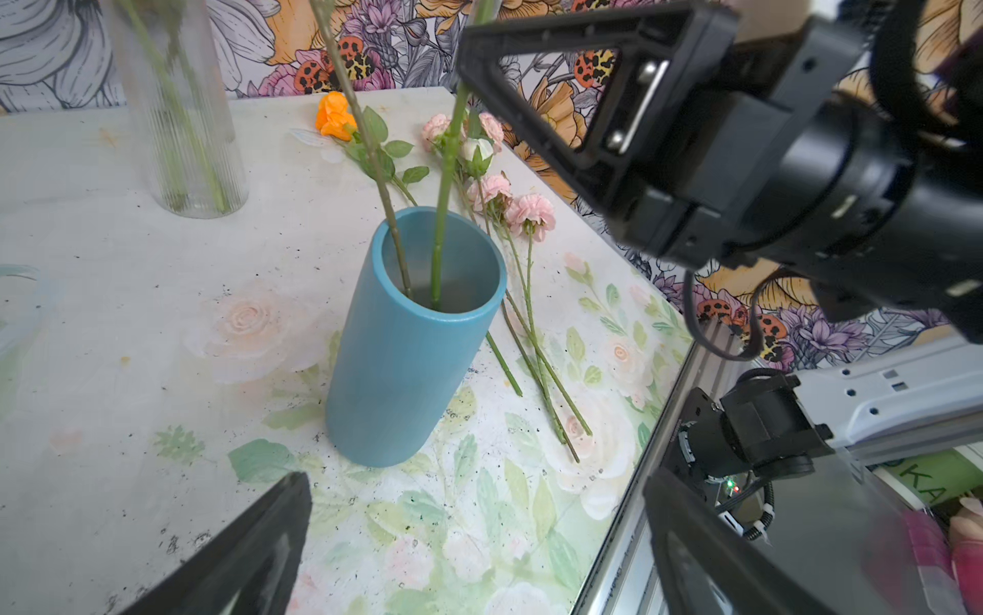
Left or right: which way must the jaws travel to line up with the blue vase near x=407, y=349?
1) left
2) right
1
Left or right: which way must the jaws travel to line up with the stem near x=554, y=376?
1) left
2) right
2
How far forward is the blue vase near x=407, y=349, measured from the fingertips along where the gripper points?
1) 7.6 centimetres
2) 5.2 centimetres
1
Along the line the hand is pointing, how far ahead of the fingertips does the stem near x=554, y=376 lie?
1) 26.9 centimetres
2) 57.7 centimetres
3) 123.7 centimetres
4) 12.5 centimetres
1
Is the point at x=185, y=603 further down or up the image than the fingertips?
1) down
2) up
1
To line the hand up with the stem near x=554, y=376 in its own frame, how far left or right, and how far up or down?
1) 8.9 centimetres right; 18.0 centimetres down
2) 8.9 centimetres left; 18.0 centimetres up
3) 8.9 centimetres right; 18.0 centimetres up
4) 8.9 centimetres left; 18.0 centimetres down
1
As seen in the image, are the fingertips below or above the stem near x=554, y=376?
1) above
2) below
2
